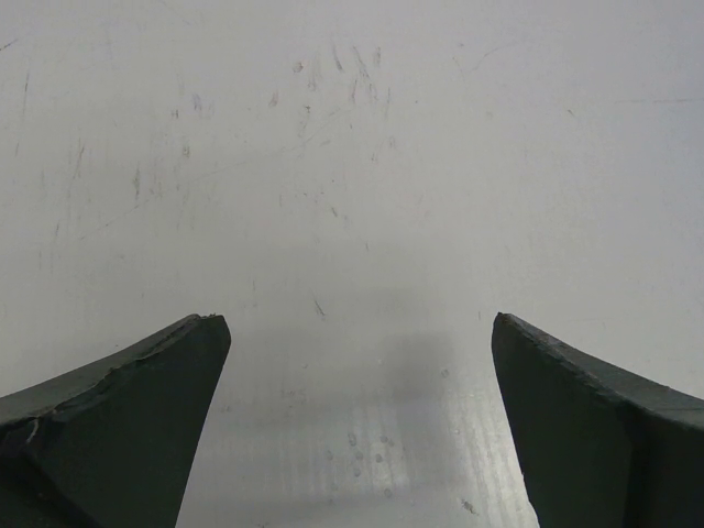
(1) i need the depth for the spot at (466,416)
Measure in inches.
Solution: 7.2 in
(2) Tell me the distance between the spot at (149,293) and the spot at (678,75). Measure in inches.
Solution: 10.8 in
(3) How far off is the spot at (648,483) from whoever took this picture in inches?
Solution: 2.8 in
(4) the spot at (161,80) further than 20 in from cam
Solution: no
(5) Compute the depth of the spot at (127,43) in camera coordinates. Measure in inches.
Solution: 9.4 in
(6) How far is the spot at (678,75) from where the picture was taken in inches?
Solution: 9.4 in
(7) So how far away from us is the spot at (640,173) in this picture in inches?
Solution: 8.6 in
